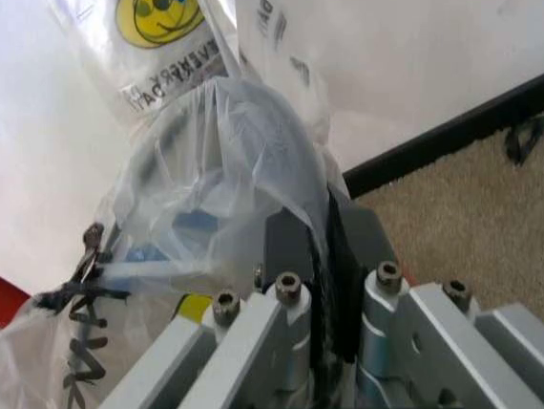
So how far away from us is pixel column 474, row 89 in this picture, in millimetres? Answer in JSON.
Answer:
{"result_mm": 443}
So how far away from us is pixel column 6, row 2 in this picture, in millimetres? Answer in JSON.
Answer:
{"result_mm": 409}
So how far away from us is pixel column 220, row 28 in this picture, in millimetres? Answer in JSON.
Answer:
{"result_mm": 288}
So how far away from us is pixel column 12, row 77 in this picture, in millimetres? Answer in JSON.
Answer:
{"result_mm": 469}
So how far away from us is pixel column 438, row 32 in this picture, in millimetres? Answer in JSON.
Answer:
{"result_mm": 402}
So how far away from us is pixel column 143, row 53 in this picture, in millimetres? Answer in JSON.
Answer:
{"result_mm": 372}
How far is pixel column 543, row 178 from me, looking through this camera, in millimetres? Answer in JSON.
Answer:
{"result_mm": 412}
